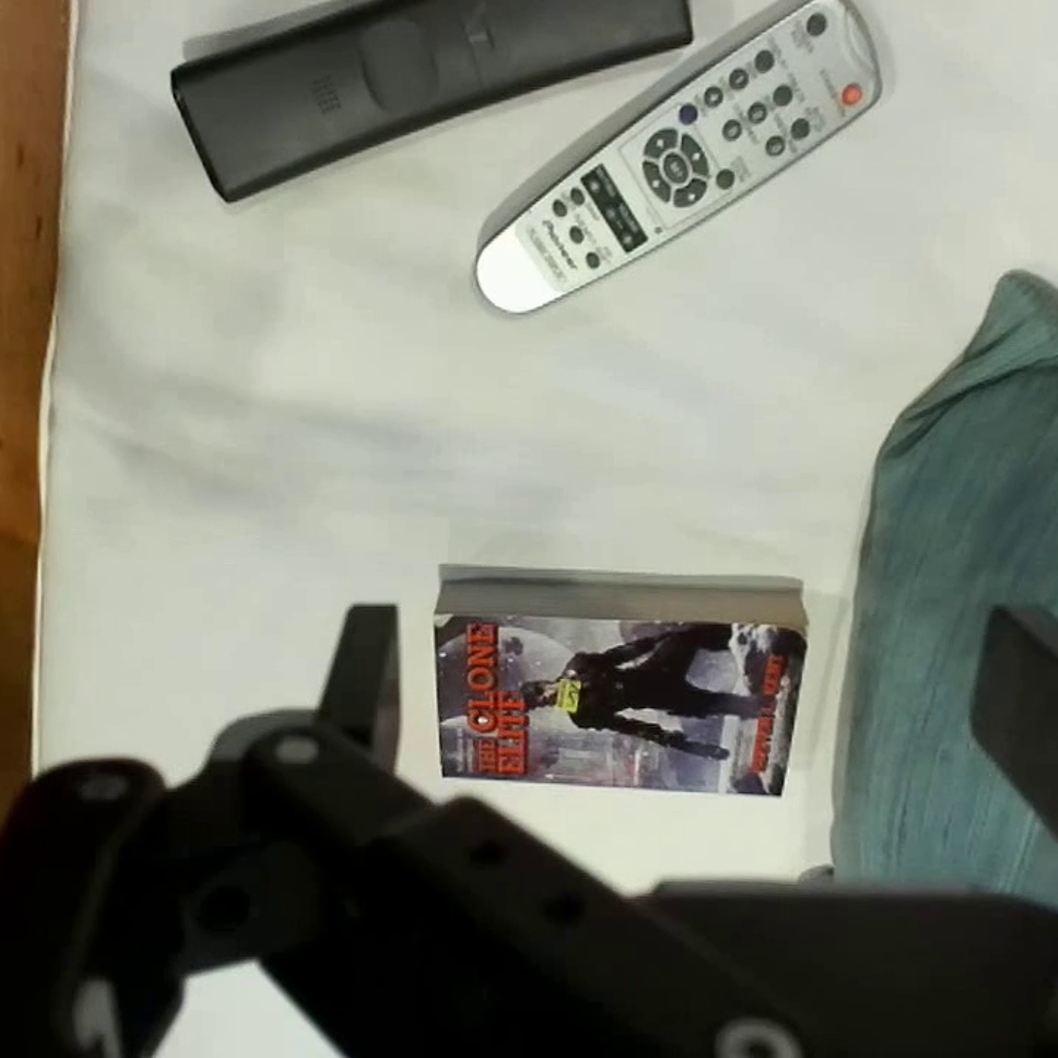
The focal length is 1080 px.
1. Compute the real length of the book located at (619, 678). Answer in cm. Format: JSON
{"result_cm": 17.0}
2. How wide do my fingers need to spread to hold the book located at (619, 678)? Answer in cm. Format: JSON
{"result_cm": 10.8}
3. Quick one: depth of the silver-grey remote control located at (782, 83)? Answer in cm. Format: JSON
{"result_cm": 40.3}
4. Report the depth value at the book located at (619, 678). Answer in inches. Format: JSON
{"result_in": 20.0}
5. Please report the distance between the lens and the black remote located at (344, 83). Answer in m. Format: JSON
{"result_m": 0.406}
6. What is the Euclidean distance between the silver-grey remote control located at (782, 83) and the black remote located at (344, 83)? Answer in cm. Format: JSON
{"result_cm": 16.4}
